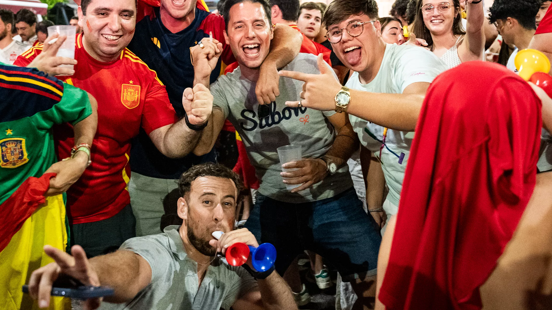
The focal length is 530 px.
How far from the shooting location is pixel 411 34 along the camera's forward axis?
225 inches

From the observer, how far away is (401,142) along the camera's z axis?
123 inches

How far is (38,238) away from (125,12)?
4.63 feet

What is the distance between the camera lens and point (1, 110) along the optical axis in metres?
2.55

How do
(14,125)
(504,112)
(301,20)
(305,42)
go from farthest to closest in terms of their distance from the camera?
(301,20)
(305,42)
(14,125)
(504,112)

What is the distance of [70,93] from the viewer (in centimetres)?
278

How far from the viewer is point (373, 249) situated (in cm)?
344

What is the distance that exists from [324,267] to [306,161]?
1.89 m

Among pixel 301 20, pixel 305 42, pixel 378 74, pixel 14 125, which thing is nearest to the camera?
pixel 14 125

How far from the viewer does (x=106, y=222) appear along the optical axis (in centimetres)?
330

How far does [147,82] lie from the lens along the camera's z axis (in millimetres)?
3316

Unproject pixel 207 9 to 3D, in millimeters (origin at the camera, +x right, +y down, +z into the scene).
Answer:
(-550, -1175, 4185)

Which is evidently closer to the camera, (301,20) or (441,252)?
(441,252)

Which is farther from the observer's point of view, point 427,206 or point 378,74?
point 378,74

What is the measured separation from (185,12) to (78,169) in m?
1.47

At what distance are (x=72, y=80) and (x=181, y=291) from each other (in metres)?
1.48

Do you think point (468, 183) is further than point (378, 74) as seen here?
No

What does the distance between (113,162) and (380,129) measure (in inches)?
66.0

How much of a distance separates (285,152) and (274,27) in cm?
114

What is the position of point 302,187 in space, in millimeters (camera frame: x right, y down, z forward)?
(161, 202, 3313)

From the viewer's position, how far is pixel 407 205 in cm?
171

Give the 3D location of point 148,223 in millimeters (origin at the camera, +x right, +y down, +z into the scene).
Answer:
(-894, 484, 3662)

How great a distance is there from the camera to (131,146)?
3589 millimetres
